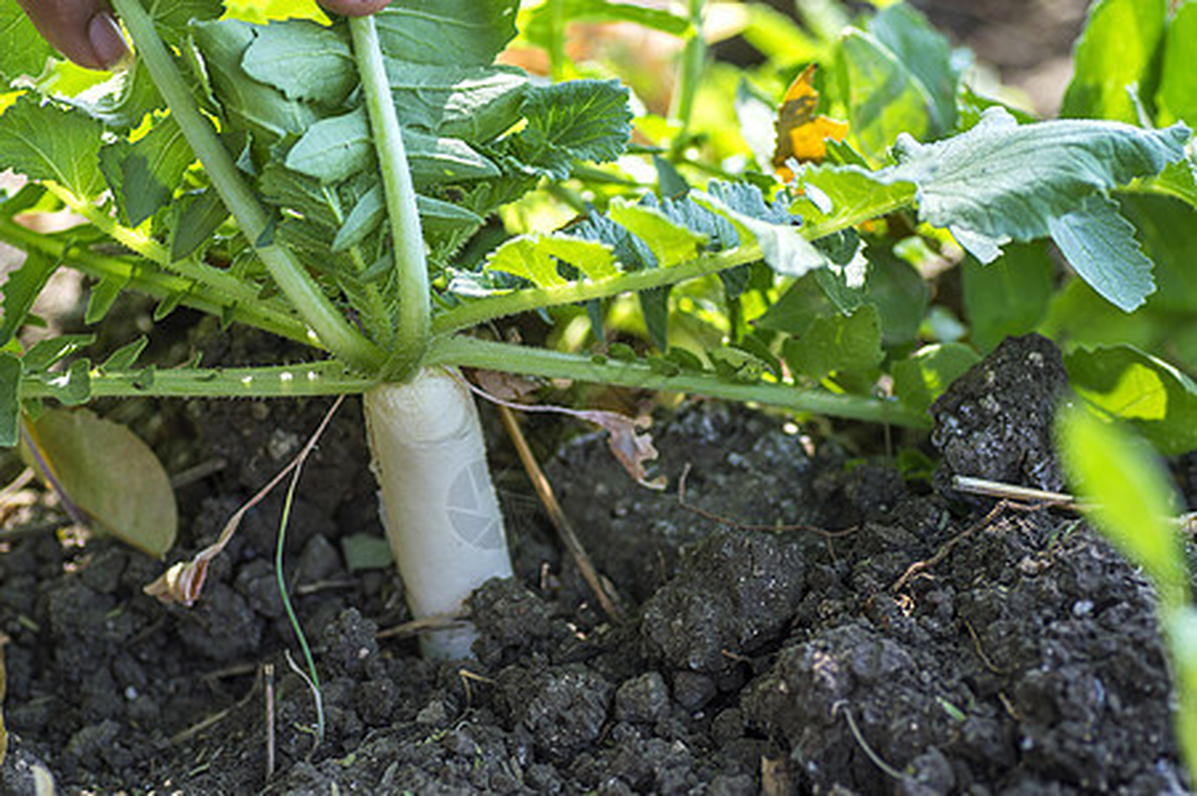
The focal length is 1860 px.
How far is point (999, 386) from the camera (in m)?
0.65
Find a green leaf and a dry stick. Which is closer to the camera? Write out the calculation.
Green leaf: at (1023, 173), depth ≈ 55.8 cm
Dry stick: at (558, 516), depth ≈ 71.9 cm
Compare the depths: 55.8 < 71.9
Closer: green leaf
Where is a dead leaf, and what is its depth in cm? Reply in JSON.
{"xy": [197, 569], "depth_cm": 65.4}
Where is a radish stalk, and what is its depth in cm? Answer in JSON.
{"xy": [436, 500], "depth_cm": 66.6}
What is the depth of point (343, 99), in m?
0.59
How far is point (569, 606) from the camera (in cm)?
69.2
